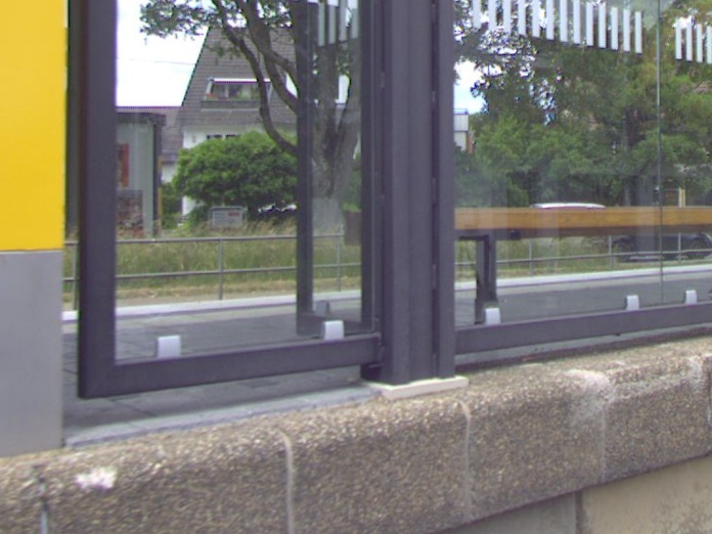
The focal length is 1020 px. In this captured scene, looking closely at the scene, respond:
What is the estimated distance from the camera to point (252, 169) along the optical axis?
40707mm

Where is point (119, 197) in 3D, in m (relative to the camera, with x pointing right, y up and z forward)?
(-0.59, 0.17, 2.57)

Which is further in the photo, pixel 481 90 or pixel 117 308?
pixel 481 90

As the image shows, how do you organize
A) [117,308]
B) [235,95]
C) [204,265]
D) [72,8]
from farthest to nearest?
1. [235,95]
2. [204,265]
3. [117,308]
4. [72,8]

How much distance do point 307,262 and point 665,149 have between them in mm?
14715

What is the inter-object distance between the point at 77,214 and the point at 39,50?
0.37 m

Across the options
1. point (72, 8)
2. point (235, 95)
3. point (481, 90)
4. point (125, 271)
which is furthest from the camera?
point (235, 95)

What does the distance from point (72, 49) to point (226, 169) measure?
128 feet

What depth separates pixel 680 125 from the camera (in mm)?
3584

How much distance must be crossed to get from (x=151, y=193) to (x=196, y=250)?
49.5 meters

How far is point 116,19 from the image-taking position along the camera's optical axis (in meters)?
2.49

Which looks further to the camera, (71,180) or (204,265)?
(204,265)

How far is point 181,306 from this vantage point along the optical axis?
5.06 m

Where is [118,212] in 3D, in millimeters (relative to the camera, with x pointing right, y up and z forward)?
(-578, 134, 2512)

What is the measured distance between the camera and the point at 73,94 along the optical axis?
7.94 ft

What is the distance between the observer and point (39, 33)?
7.69 ft

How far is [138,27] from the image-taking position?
2.56 meters

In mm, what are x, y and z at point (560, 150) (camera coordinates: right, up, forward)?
(8899, 4890, 43583)

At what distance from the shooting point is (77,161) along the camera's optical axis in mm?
2414

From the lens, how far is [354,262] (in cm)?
1873

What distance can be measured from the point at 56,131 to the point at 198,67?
0.44m

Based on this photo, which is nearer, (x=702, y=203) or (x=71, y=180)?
(x=71, y=180)

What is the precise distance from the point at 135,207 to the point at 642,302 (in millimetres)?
3070
